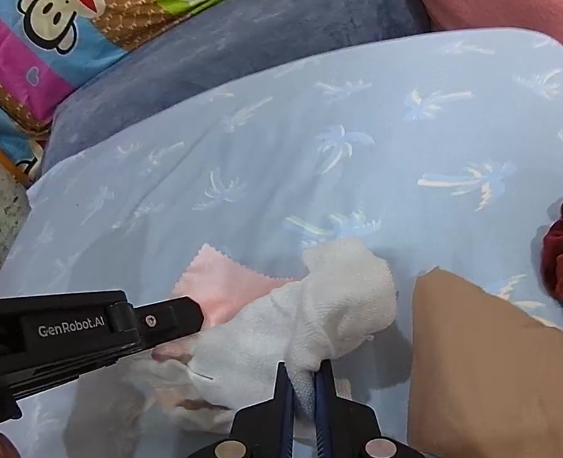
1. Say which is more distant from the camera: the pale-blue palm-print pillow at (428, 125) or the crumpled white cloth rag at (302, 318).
pale-blue palm-print pillow
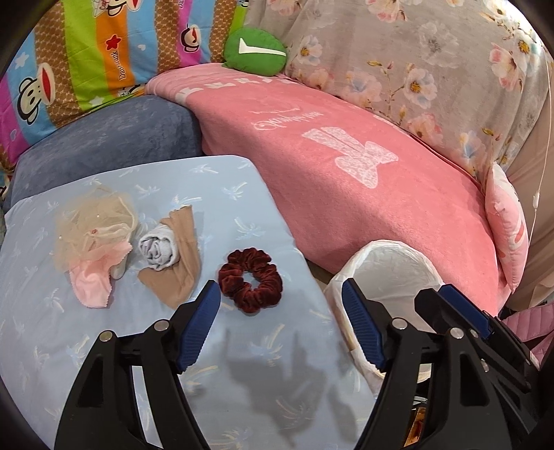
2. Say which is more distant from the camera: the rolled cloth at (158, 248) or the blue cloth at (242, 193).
blue cloth
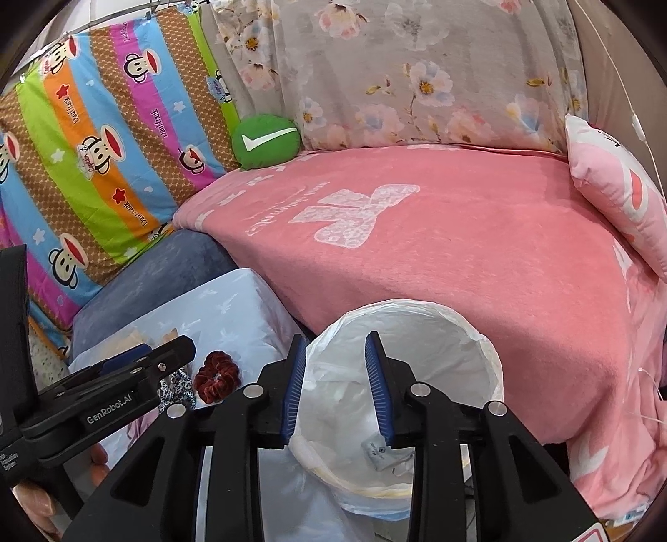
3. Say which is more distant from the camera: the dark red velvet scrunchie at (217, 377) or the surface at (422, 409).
dark red velvet scrunchie at (217, 377)
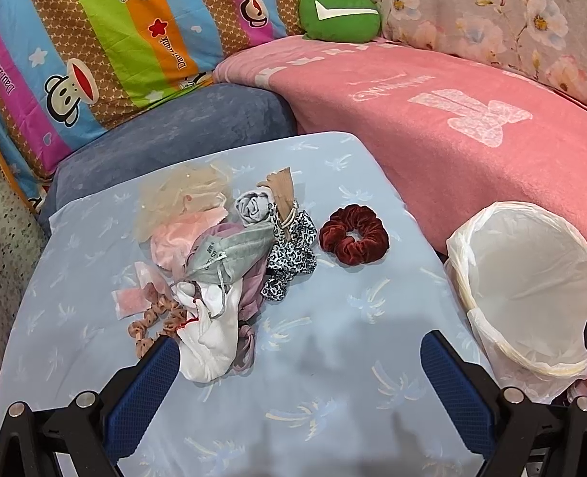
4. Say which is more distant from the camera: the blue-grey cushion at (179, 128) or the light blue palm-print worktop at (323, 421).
blue-grey cushion
